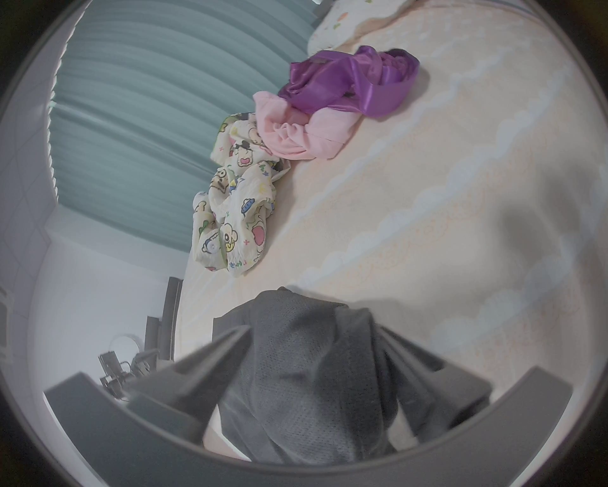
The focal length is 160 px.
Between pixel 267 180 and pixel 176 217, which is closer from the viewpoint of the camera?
pixel 267 180

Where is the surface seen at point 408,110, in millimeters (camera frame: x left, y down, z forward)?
(-102, -129, 115)

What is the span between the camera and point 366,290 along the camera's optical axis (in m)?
0.106

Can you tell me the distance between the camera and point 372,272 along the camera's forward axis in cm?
10.7

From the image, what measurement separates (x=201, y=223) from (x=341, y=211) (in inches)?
7.58

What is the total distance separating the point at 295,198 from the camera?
210mm

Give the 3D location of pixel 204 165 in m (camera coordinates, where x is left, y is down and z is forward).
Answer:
(0.978, -0.767, 1.381)

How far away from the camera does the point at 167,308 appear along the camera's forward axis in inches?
70.85

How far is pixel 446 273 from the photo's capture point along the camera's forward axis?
0.072m

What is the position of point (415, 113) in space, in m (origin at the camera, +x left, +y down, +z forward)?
(-0.103, -0.120, 0.108)

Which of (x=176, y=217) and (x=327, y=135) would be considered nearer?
(x=327, y=135)

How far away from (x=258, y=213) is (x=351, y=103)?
17.2 cm

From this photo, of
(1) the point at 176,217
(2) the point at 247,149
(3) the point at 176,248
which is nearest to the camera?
(2) the point at 247,149

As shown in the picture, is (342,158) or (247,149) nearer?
(342,158)

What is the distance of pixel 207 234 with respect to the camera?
19.9 cm

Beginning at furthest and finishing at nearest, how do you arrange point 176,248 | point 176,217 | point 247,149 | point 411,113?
point 176,248 → point 176,217 → point 247,149 → point 411,113

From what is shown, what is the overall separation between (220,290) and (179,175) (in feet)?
5.689

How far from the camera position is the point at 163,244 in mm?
2112

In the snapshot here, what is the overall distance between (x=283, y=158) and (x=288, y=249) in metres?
0.126

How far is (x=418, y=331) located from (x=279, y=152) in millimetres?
234

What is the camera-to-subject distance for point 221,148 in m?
0.242

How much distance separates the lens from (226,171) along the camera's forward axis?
0.222 meters

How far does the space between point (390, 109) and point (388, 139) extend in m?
0.038
